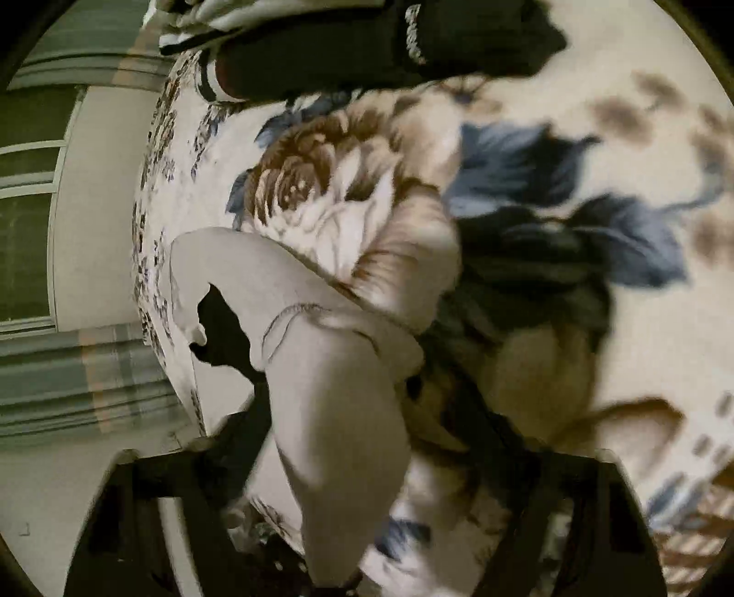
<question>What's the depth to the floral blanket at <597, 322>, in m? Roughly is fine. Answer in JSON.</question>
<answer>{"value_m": 0.09}</answer>
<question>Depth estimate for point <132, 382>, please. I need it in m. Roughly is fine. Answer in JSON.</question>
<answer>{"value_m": 1.16}</answer>
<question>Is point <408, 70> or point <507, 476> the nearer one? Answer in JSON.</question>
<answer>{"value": "point <507, 476>"}</answer>
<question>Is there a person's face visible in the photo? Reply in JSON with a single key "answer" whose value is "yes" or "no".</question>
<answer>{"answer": "no"}</answer>
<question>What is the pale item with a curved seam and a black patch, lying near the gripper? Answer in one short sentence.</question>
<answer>It looks like a pale sock with a black patch on it.</answer>
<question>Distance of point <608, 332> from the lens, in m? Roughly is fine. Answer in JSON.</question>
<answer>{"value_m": 0.09}</answer>
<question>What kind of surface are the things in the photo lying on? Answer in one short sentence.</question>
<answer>They are lying on a cream fabric cover with a large floral print, which looks like bedding.</answer>
